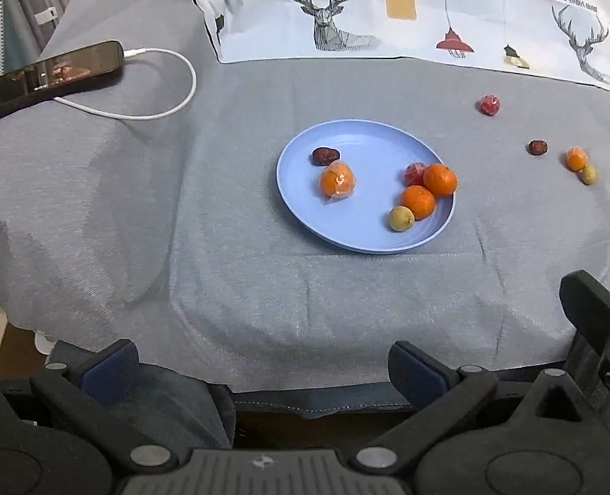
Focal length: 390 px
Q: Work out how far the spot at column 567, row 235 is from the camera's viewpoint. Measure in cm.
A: The depth is 39.5 centimetres.
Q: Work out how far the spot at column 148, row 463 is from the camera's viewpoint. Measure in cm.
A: The depth is 5.5 centimetres.
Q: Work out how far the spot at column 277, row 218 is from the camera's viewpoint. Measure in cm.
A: The depth is 40.4 centimetres.
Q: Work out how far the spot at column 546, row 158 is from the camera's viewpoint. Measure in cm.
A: The depth is 47.4 centimetres.
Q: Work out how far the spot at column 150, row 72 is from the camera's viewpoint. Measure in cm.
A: The depth is 33.8 centimetres.
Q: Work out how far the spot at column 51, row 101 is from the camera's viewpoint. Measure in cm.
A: The depth is 27.5 centimetres.
